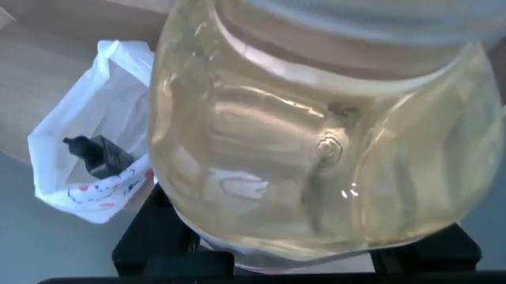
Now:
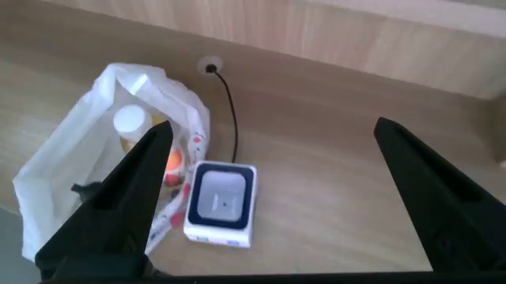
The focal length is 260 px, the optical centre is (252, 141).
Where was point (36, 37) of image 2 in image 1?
[55, 24]
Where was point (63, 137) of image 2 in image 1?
[69, 105]
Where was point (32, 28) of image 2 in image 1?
[52, 17]
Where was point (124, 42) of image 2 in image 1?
[126, 25]
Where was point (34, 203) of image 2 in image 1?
[44, 153]
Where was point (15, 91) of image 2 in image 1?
[38, 70]
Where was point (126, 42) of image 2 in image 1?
[128, 26]
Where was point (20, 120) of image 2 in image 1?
[41, 93]
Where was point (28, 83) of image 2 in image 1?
[48, 63]
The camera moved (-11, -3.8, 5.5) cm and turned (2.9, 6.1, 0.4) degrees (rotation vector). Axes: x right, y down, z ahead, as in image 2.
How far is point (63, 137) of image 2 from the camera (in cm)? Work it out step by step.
Match in image 1: (69, 105)
Lens distortion: small
Corrected for the turn = (69, 105) rotated by (-2.9, -6.1, -0.4) degrees = (25, 117)
Shift in x = 25 - 63 = -38 px
Pixels from centre = 25 - 252 = -227 px
Depth = (focal length · move right - pixels from centre · move ahead) / shift = (260 · (-11) - (-227) · 5.5) / (-38) = (-2860 - (-1248.5)) / (-38) = -1611.5 / (-38) = 42.4 cm
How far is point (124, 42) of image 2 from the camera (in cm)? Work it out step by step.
Match in image 1: (126, 25)
Lens distortion: small
Corrected for the turn = (126, 25) rotated by (-2.9, -6.1, -0.4) degrees = (92, 35)
Shift in x = 92 - 124 = -32 px
Pixels from centre = 92 - 252 = -160 px
Depth = (focal length · move right - pixels from centre · move ahead) / shift = (260 · (-11) - (-160) · 5.5) / (-32) = (-2860 - (-880)) / (-32) = -1980 / (-32) = 61.9 cm
